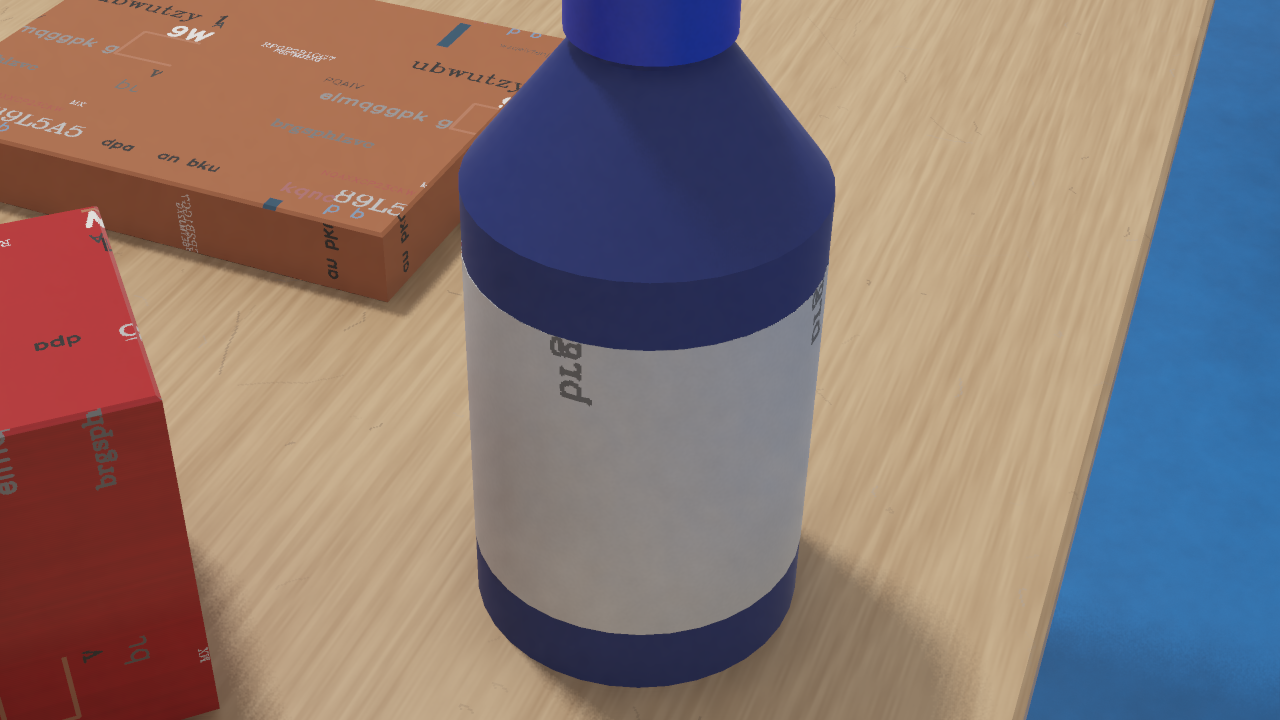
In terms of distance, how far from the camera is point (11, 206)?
47.7cm

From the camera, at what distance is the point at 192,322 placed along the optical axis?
17.18 inches

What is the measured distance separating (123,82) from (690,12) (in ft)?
0.870

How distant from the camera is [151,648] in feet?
1.047

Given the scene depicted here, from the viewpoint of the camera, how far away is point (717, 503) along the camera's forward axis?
31.7cm

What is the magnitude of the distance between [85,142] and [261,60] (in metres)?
0.062

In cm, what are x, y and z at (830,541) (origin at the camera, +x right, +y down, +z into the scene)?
(4.1, 3.9, 37.7)

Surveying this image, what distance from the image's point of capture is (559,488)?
0.315 m

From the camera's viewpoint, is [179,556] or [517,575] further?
[517,575]

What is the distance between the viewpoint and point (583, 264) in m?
0.285

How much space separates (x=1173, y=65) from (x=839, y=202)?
0.144 m

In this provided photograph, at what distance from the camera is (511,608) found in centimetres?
34.5

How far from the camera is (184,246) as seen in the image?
1.510 ft

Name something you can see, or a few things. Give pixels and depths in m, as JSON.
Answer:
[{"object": "bottle", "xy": [642, 345], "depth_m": 0.291}]

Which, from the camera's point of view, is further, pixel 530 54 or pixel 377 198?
pixel 530 54

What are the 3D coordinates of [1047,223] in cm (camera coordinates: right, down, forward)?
(11.3, -3.8, 48.1)

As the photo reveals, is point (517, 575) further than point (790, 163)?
Yes

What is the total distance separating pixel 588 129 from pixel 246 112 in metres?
0.220
